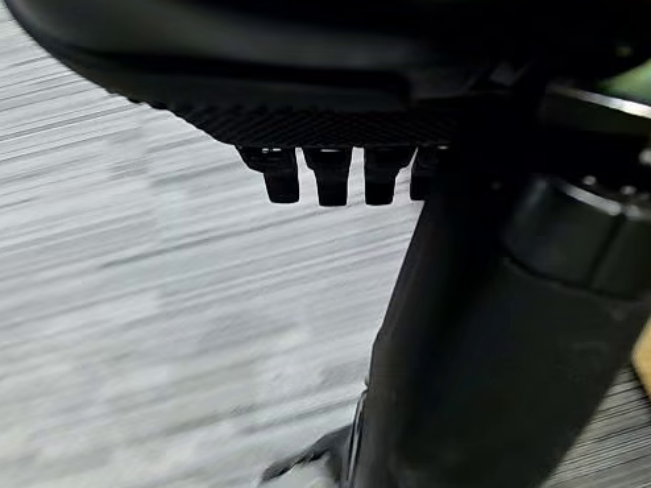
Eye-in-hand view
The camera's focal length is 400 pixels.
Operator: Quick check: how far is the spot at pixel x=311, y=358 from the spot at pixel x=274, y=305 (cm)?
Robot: They're about 10.6 cm apart.
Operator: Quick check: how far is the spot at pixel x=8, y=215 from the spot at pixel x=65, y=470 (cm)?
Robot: They're about 45.5 cm apart.
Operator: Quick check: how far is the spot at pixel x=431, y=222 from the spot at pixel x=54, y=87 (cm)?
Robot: They're about 104.3 cm apart.
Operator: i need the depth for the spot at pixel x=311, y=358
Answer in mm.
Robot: It's about 630 mm away.
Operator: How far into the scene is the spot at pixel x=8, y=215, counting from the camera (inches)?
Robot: About 30.1 in.
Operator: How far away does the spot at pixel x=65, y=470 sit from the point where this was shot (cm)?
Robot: Roughly 59.8 cm.
